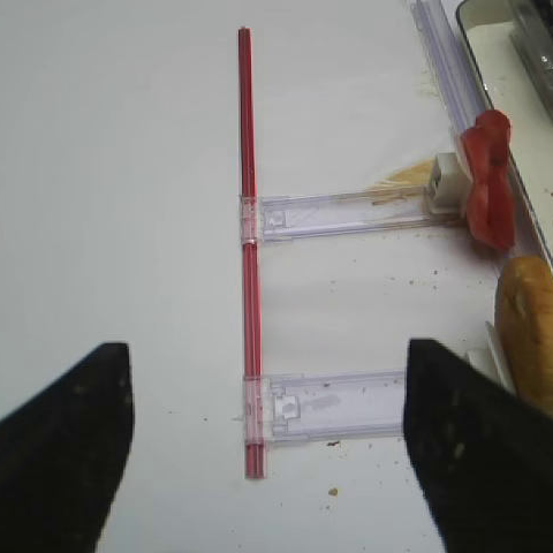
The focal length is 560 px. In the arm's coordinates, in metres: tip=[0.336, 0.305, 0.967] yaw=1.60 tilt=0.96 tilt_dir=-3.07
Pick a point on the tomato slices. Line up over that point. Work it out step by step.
Tomato slices: at (490, 186)
Going straight down, the gripper lands at: (290, 529)
Error right in the image ≈ 0.128 m
Error up in the image ≈ 0.178 m
Image right, in the arm's axes = (cos(yaw), sin(yaw)) = (cos(1.60), sin(1.60)) = (-0.029, 1.000)
Image up, in the arm's axes = (-sin(yaw), cos(yaw)) = (-1.000, -0.029)
Move = error right × image right + error up × image up = 0.128 × (-0.029, 1.000) + 0.178 × (-1.000, -0.029) = (-0.182, 0.123) m
New position = tip + move = (0.336, 0.305) + (-0.182, 0.123) = (0.154, 0.428) m
Distance to move = √((-0.182)² + 0.123²) = 0.220 m
Lined up already (within 0.02 m)? 0.220 ≥ 0.02, so no
